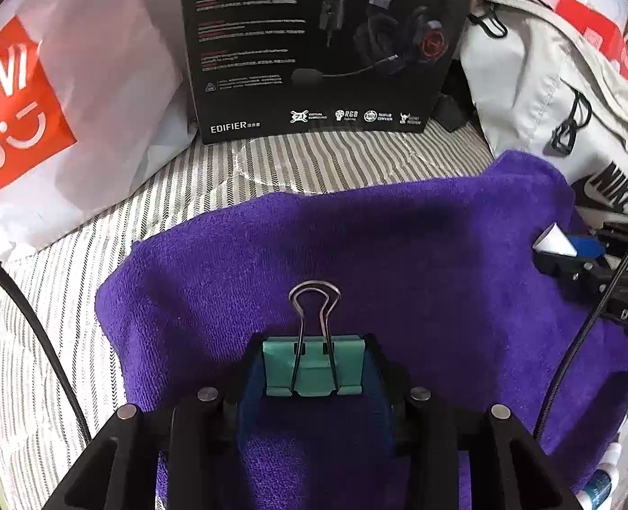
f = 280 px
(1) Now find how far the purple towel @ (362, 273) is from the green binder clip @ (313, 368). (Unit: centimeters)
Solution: 6.1 cm
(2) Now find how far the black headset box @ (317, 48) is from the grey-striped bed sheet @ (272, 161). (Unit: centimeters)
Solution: 9.4 cm
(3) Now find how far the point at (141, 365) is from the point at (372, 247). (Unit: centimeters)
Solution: 12.6 cm
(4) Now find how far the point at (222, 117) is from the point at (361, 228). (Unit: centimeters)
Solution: 14.2 cm
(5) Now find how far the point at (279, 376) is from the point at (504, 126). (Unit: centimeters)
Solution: 29.4 cm
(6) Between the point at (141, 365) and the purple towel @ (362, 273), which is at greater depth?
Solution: the purple towel @ (362, 273)
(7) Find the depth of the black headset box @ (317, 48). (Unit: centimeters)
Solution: 15.7 cm
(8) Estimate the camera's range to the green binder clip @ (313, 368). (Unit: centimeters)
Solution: 10.7 cm
